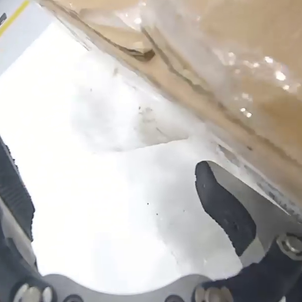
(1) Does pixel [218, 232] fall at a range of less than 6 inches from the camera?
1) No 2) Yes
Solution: 1)
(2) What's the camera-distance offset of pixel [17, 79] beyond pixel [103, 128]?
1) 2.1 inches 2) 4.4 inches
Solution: 2)
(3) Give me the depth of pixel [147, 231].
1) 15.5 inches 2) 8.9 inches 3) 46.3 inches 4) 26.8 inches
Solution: 2)
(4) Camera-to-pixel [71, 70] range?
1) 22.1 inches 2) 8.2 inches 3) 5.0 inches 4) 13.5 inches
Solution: 4)
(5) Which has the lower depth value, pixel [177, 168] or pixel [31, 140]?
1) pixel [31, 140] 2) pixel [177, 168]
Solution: 2)
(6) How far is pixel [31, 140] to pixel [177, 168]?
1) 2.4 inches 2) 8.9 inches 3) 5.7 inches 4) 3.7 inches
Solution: 2)
